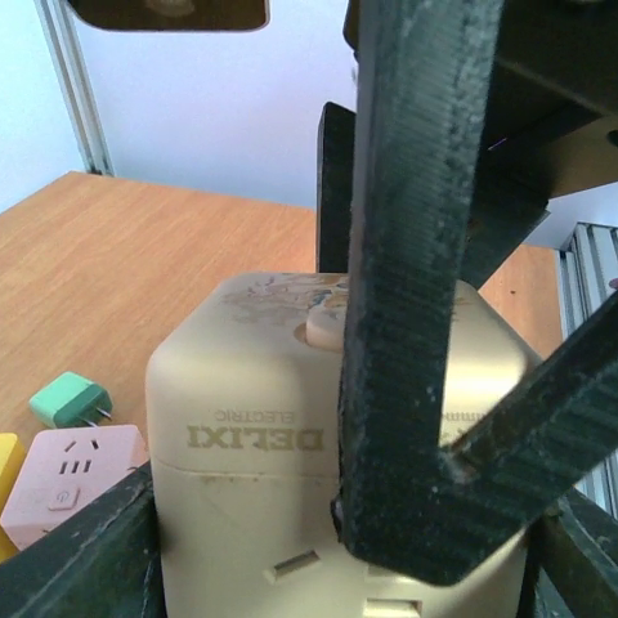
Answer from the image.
In 3D, how far are the fingertips from the green charger?
a. 35.6 centimeters
b. 76.2 centimeters
-> a
How much further along its pointing direction must the tool tip go to reach the level of the pink socket cube?
a. 13.6 centimeters
b. 8.8 centimeters
c. 21.2 centimeters
d. 5.6 centimeters
-> a
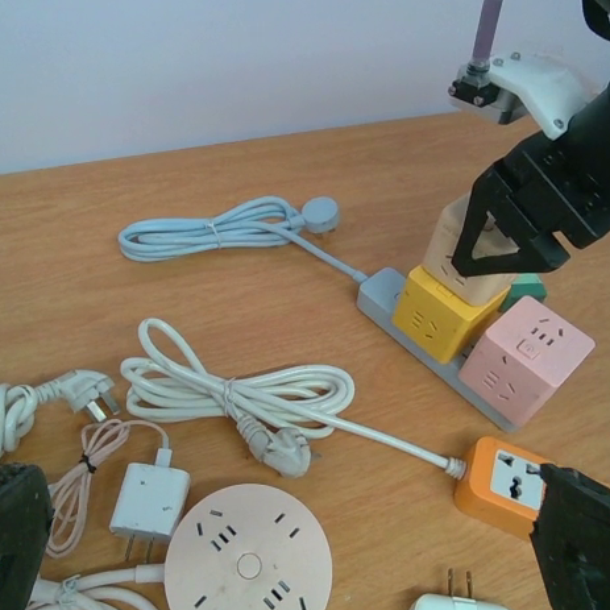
In 3D, how far are the fingertips from the pink socket cube at [531, 348]?
a. 53.4 centimeters
b. 17.6 centimeters
c. 30.6 centimeters
d. 93.0 centimeters
-> c
How much further along its pointing direction must the tool tip go to reach the level of the yellow cube at [431, 315]?
a. 57.5 centimeters
b. 28.1 centimeters
-> b
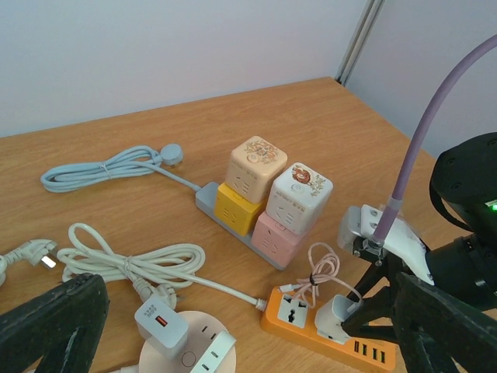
In 3D, how far are the fingertips from the orange power strip?
a. 51.7 centimeters
b. 80.8 centimeters
c. 33.1 centimeters
-> c
How much further along its pointing direction must the tool tip go to reach the level of the plug at [161, 326]?
a. 7.5 centimeters
b. 21.1 centimeters
c. 12.6 centimeters
d. 35.4 centimeters
-> c
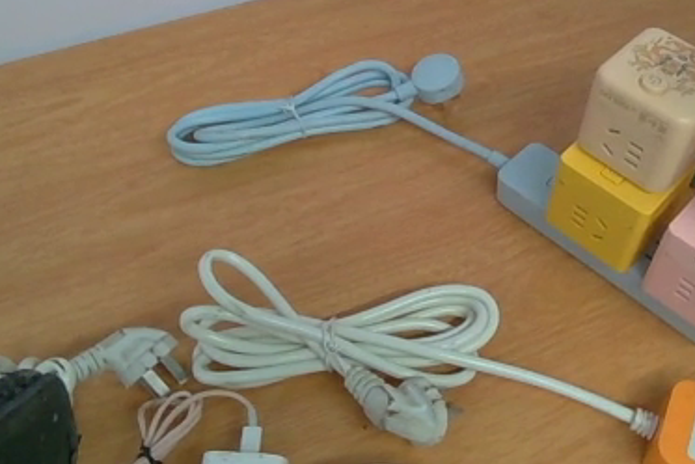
In 3D, how far are the fingertips from the yellow cube at [597, 207]?
a. 73.9 centimeters
b. 21.7 centimeters
c. 32.6 centimeters
d. 49.1 centimeters
-> c
How much further along its pointing direction must the tool tip go to reach the level of the beige cube at [660, 95]?
a. 26.2 centimeters
b. 11.3 centimeters
c. 17.2 centimeters
d. 40.0 centimeters
-> a
